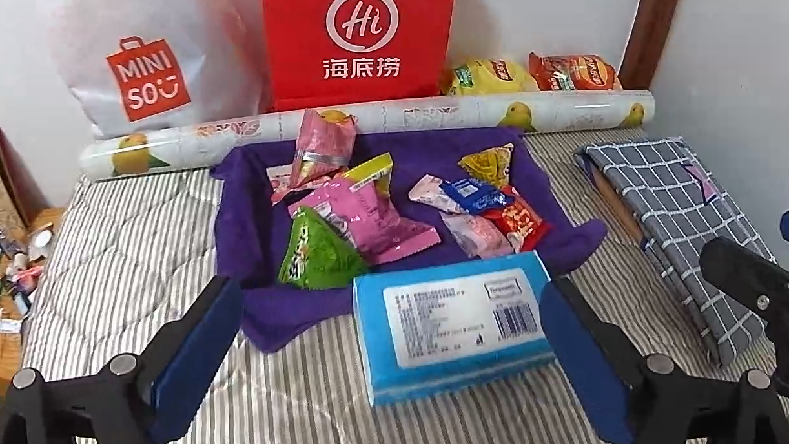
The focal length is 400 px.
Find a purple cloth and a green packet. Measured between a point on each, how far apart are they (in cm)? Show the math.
Purple cloth: pixel (252, 232), depth ≈ 35.5 cm
Green packet: pixel (320, 258), depth ≈ 29.6 cm
Difference across the image ≈ 7.7 cm
Depth difference = 35.5 - 29.6 = 5.9 cm
Total distance = √(difference across the image² + depth difference²) = √(7.7² + 5.9²) = 9.7 cm
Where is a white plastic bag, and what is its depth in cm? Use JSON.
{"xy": [148, 39], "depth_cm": 35.3}
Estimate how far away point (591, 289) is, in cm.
35.9
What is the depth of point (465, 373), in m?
0.252
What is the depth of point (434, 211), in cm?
42.7
